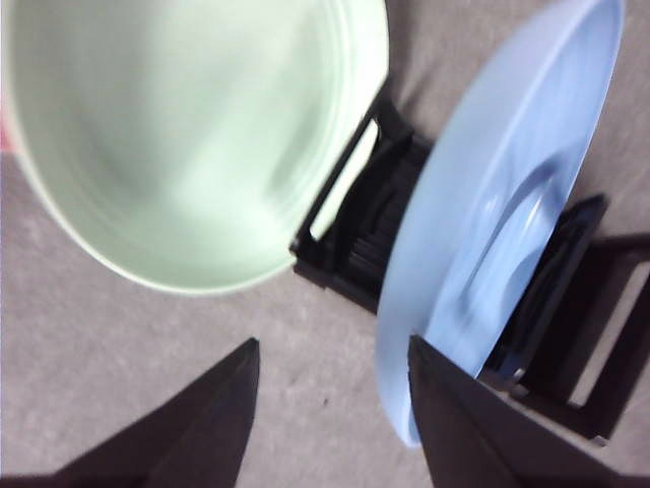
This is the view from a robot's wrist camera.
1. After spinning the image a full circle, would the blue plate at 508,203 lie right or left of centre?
Right.
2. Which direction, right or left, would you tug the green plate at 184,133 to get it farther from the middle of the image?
Left.
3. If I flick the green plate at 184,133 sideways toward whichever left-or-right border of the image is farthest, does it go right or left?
Right.
